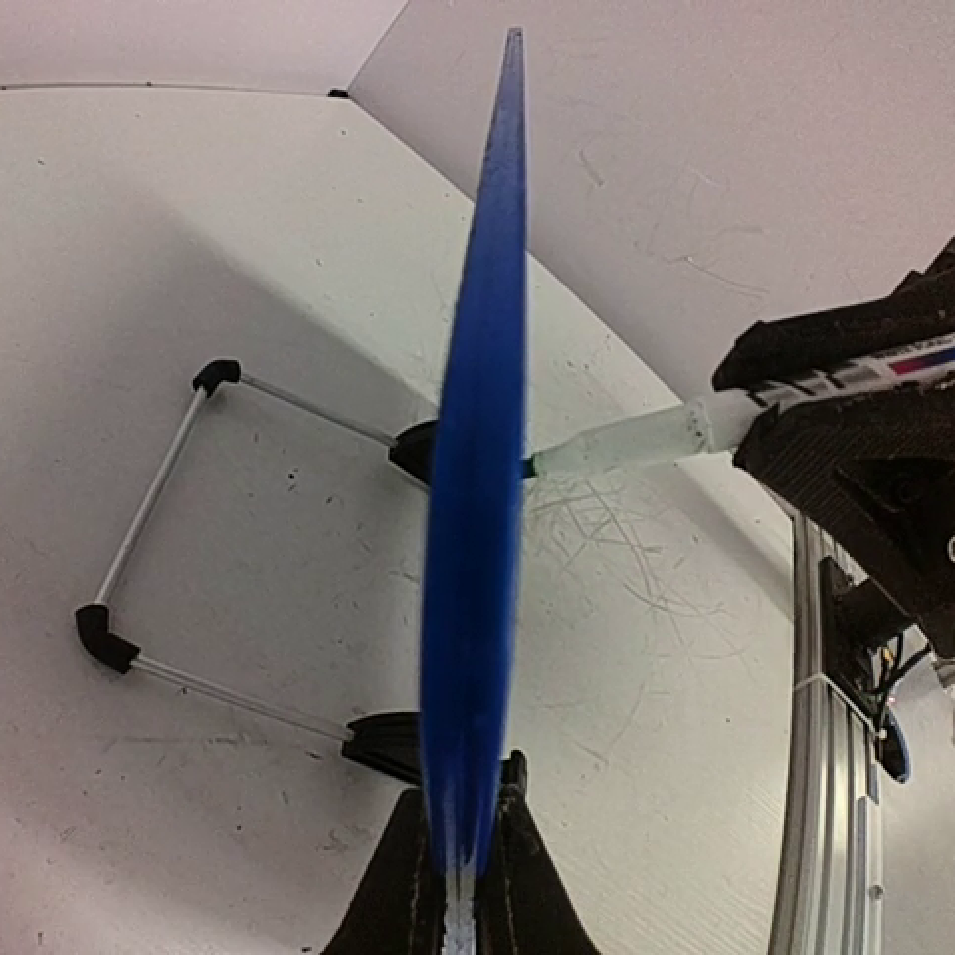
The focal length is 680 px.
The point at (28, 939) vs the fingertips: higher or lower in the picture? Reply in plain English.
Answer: The point at (28, 939) is lower in the picture.
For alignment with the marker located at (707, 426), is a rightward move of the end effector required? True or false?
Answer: True.
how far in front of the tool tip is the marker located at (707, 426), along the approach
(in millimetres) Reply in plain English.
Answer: The along-axis distance from the fingertips to the marker located at (707, 426) works out to 36 millimetres.
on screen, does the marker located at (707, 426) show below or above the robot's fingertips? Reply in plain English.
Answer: The marker located at (707, 426) appears above the robot's fingertips in the frame.
